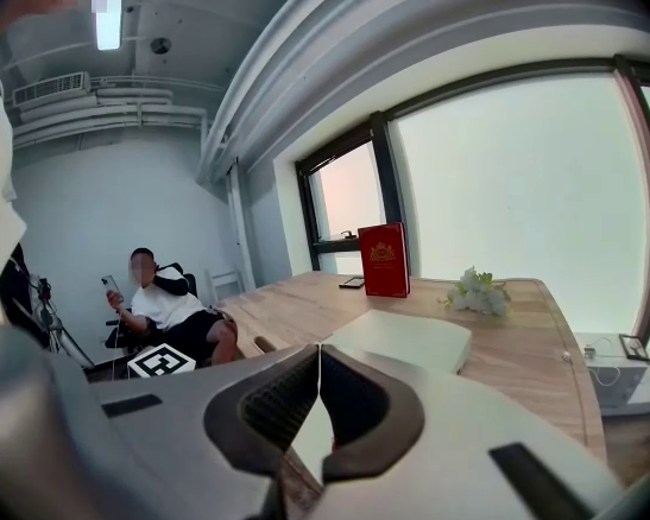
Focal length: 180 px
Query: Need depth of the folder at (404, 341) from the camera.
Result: About 0.296 metres from the camera.
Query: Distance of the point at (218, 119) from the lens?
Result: It's about 0.977 metres away.
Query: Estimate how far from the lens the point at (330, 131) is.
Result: Its depth is about 1.183 metres.
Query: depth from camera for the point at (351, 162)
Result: Depth: 1.322 metres.
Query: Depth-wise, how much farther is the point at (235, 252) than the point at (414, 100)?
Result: The gap is 1.264 metres.
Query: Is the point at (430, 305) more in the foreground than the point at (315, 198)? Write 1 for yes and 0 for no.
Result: 1
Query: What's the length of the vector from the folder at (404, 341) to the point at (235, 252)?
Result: ~2.203 metres
